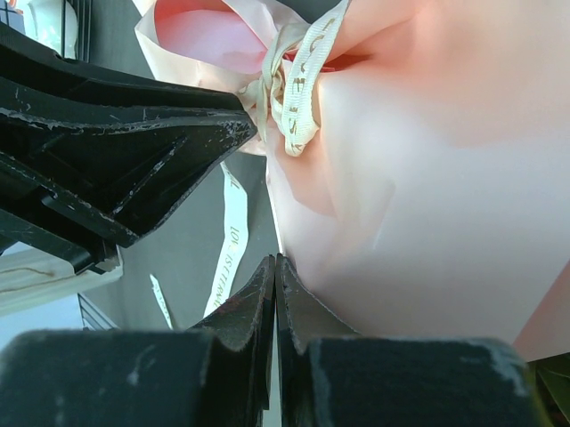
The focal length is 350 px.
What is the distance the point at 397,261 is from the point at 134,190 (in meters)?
0.118

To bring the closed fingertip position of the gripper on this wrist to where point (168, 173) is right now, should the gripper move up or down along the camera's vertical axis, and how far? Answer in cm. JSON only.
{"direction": "up", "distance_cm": 4.0}

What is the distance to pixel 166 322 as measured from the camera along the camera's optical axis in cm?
46.7

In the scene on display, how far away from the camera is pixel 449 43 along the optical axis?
0.424 feet

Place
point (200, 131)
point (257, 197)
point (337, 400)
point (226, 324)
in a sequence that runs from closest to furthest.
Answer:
point (337, 400) → point (226, 324) → point (200, 131) → point (257, 197)

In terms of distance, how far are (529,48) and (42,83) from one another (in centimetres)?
17.8

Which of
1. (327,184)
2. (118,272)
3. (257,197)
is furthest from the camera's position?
(118,272)

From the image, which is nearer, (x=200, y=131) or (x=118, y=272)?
(x=200, y=131)

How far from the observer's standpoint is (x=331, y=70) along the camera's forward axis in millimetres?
141

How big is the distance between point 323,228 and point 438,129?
0.171ft

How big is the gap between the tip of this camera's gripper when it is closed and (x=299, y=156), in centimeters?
4.8

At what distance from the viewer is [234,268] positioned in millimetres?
323

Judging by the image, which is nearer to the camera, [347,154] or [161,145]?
[347,154]

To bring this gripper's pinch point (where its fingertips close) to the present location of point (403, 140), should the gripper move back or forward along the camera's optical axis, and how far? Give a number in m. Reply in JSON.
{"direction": "back", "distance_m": 0.030}

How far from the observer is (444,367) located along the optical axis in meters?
0.032

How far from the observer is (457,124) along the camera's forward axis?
117 millimetres

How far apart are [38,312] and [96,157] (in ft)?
2.630

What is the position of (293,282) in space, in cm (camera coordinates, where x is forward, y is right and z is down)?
(10.9, 0.3, 2.1)

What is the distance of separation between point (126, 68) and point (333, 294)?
1.303ft

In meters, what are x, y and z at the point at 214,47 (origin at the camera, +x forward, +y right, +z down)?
(0.178, -0.036, -0.087)

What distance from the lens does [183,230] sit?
1.247 ft

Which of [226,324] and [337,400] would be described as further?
[226,324]

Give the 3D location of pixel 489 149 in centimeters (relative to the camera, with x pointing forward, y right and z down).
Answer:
(11.1, 6.6, -2.1)

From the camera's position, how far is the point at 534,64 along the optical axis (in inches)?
4.42

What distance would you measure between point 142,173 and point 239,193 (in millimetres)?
139

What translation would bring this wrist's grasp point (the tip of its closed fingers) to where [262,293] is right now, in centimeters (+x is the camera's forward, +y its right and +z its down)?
(-5.0, -0.3, 0.2)

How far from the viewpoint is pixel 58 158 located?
0.436 ft
